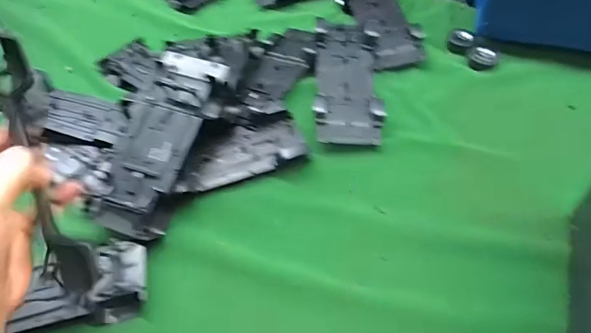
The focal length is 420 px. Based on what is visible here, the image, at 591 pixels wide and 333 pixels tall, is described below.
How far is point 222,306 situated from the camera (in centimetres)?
37.7

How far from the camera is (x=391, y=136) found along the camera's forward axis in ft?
1.598

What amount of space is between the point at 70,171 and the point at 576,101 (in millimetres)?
577

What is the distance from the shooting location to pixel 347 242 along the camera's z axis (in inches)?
15.92

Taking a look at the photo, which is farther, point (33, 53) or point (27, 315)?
point (33, 53)

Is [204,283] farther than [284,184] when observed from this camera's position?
No

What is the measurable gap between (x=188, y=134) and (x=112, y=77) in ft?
0.752

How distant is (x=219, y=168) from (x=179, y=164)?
0.049 metres

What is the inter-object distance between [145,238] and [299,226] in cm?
14.5

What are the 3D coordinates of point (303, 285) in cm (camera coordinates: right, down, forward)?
(0.7, 11.0, 39.2)

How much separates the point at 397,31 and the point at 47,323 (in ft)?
1.735

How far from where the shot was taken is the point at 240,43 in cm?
54.0

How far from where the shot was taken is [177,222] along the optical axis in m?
0.409

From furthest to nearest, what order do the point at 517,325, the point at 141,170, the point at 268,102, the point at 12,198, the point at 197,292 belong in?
the point at 268,102, the point at 141,170, the point at 197,292, the point at 517,325, the point at 12,198

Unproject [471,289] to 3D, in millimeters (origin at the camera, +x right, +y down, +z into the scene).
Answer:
(145, 101, 349)

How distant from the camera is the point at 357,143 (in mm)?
466

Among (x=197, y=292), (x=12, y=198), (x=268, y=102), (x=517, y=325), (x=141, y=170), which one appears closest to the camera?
(x=12, y=198)

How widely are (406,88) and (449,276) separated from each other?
271 mm

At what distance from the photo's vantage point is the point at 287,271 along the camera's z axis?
397 millimetres

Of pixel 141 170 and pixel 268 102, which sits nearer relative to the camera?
pixel 141 170

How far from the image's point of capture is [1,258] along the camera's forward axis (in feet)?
0.731

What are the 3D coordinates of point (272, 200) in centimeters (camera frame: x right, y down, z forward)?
(-2.3, 3.5, 43.5)

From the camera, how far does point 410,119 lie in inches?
20.04
